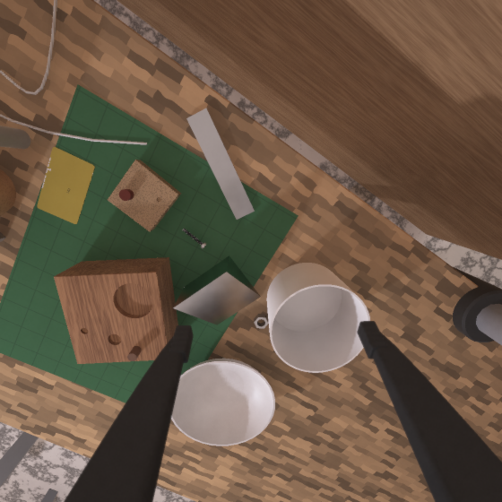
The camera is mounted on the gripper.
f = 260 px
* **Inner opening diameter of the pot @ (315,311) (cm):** 11.9
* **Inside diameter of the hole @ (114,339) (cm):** 1.7
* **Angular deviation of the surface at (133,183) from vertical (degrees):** 90
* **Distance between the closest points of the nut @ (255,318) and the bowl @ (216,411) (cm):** 5.4
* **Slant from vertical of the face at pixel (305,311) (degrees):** 90
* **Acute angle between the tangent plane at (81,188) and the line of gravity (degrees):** 90
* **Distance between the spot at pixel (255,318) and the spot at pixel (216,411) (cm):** 18.8
